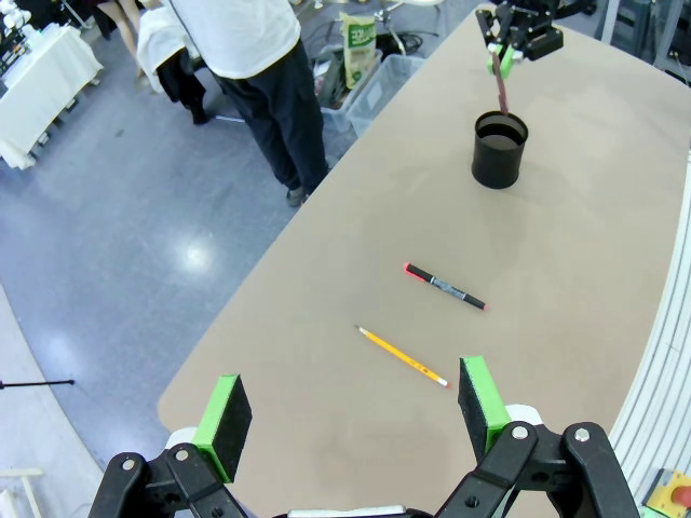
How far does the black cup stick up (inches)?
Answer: About 3.8 in.
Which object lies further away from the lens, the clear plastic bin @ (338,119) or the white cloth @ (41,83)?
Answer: The white cloth.
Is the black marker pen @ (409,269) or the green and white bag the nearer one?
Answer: The black marker pen.
